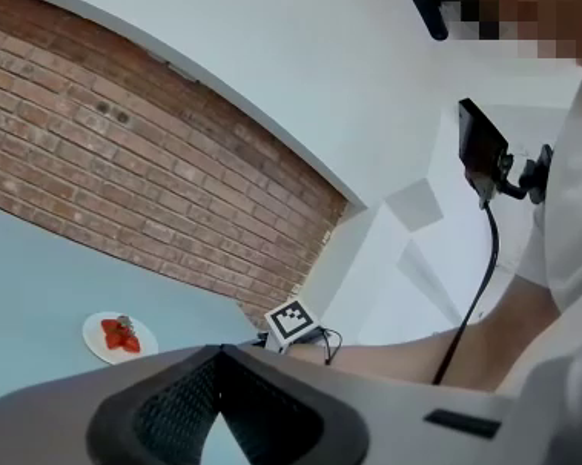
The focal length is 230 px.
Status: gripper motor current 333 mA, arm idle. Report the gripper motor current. 333 mA
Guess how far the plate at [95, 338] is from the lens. 287 millimetres
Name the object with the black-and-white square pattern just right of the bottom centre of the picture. It's a white square tag printed with a black-and-white marker pattern.
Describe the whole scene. A tilted wrist or gripper camera looks past dark gripper fingers at a pale blue surface, where a white plate holds some red pieces. A brick wall and white walls are behind it. On the right are a bare arm or leg, a small dark device on a mount and a black cable.
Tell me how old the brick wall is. Can't tell from the photo.
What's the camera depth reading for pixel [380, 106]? 1021 millimetres
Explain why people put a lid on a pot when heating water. A lid keeps heat and steam in, so the water boils faster.
